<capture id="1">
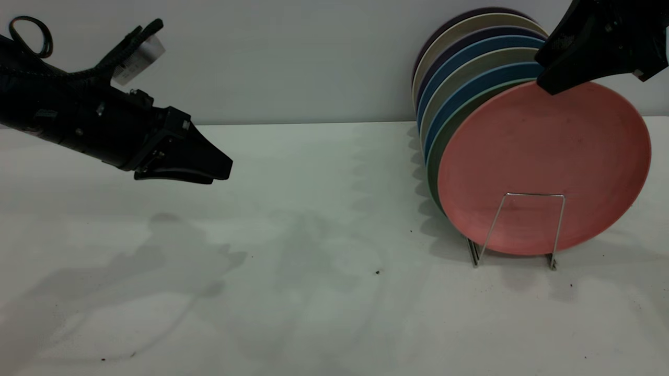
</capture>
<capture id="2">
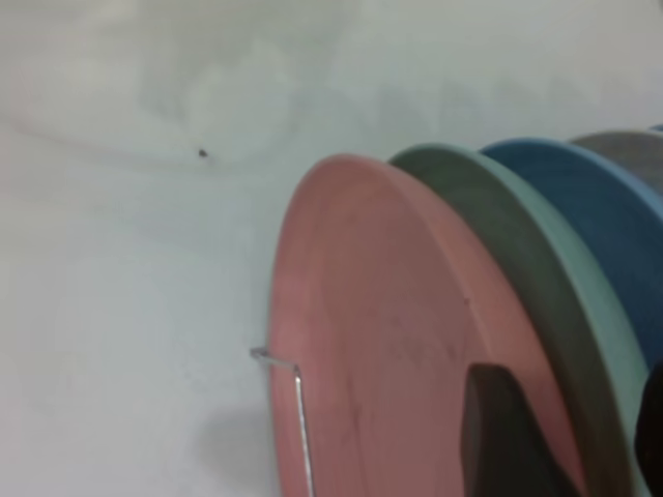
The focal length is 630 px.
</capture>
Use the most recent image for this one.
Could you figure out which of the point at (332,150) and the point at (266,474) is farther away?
The point at (332,150)
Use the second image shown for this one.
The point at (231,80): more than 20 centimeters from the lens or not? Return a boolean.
True
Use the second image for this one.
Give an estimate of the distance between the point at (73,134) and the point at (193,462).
18.5 centimeters
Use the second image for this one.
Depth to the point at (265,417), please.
33.0 centimeters
